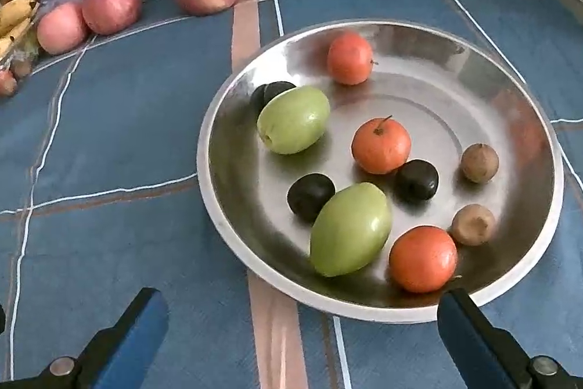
If you moved each item into the custom-cut foam slot meant for the other, which would refuse to go in, the smooth green mango-shaped fruit at [352, 228] or the metal plate at [452, 97]?
the metal plate
Which side of the photo is the metal plate at [452, 97] not on, left or right?
left
Suppose the image is cut down the middle and the two halves trade places. Would the part of the metal plate at [452, 97] then sit in the left-hand half?
yes
Which would be harder to squeeze onto a nearly full shelf, the metal plate at [452, 97] or the smooth green mango-shaped fruit at [352, 228]?
the metal plate
